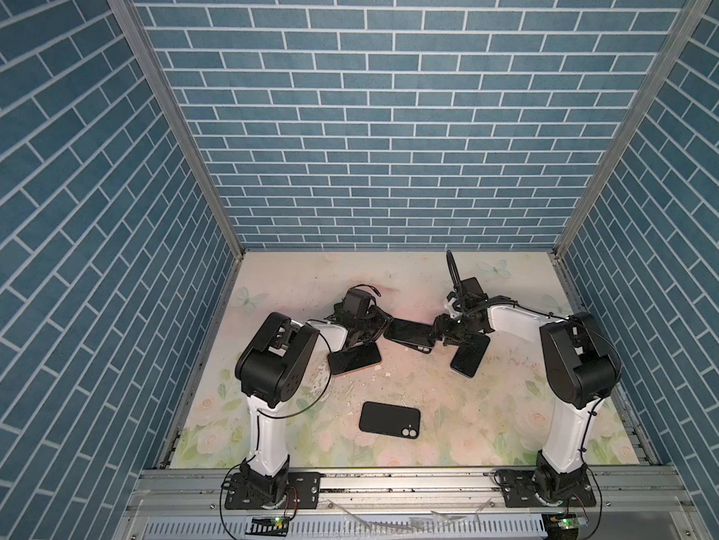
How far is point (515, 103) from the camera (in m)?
0.876
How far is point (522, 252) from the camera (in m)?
1.269
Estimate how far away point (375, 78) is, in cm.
82.5
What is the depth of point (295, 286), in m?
1.132
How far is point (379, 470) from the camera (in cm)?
78.9
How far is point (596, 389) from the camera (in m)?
0.528
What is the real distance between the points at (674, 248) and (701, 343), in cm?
21.8
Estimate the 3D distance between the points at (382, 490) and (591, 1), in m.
1.159
